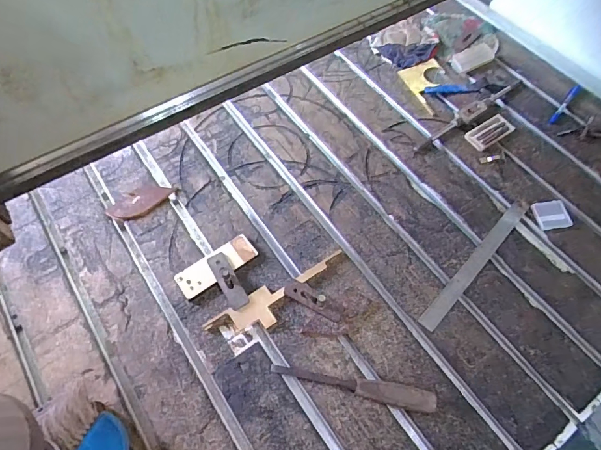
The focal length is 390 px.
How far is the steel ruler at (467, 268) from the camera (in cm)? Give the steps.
Opposite edges: (524, 202), (424, 327)
Real size across the view ≈ 27.2 cm
Size in pixels = √((524 - 424)² + (327 - 202)²) = 160 px
Depth = focal length · real size / size in pixels = 390 · 27.2 / 160 = 66.3 cm
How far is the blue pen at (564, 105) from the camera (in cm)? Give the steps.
Opposite edges: (579, 85), (549, 124)
Real size across the view ≈ 10.5 cm
Size in pixels = √((579 - 549)² + (124 - 85)²) = 49 px
Depth = focal length · real size / size in pixels = 390 · 10.5 / 49 = 83.6 cm
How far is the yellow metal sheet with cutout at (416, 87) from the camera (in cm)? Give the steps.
Opposite edges: (398, 70), (434, 115)
Real size across the view ≈ 12.6 cm
Size in pixels = √((434 - 398)² + (115 - 70)²) = 58 px
Depth = focal length · real size / size in pixels = 390 · 12.6 / 58 = 84.7 cm
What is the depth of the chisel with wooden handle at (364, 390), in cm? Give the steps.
Opposite edges: (271, 365), (437, 405)
Real size across the view ≈ 24.3 cm
Size in pixels = √((437 - 271)² + (405 - 365)²) = 171 px
Depth = focal length · real size / size in pixels = 390 · 24.3 / 171 = 55.4 cm
